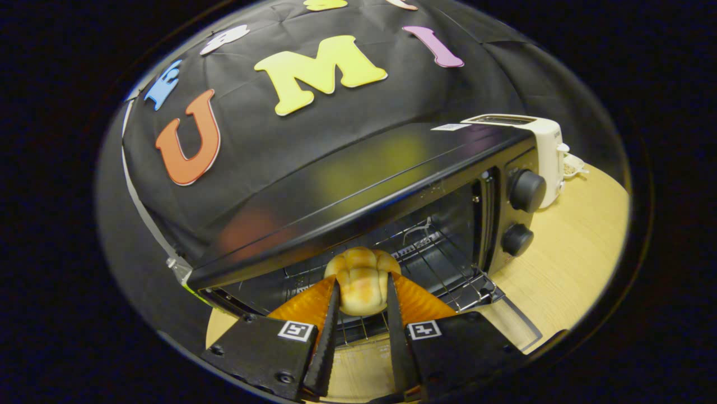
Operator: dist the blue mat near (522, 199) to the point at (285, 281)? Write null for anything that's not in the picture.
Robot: null
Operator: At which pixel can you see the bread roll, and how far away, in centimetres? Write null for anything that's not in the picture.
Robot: (361, 280), 11.9 cm
